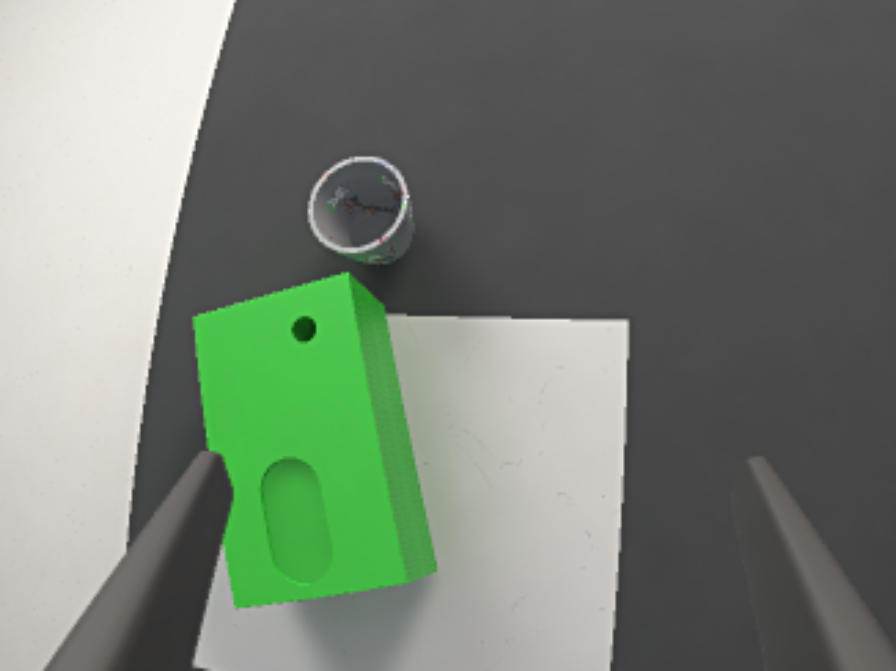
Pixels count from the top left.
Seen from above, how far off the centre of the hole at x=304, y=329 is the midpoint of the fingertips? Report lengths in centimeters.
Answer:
17.0cm.
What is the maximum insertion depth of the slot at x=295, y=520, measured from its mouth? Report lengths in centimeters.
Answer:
0.4cm.
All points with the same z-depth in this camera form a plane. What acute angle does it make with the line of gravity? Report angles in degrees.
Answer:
72 degrees.
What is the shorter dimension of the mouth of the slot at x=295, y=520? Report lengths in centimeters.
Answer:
3.7cm.
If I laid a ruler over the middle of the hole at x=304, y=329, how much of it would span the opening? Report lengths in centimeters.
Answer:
1.6cm.
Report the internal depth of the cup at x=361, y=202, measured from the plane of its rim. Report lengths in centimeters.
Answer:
4.8cm.
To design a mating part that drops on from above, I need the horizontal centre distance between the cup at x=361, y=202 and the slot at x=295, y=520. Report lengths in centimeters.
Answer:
19.4cm.
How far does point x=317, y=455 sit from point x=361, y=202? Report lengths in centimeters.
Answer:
18.6cm.
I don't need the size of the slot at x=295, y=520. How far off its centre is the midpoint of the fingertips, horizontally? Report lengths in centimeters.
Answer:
14.4cm.
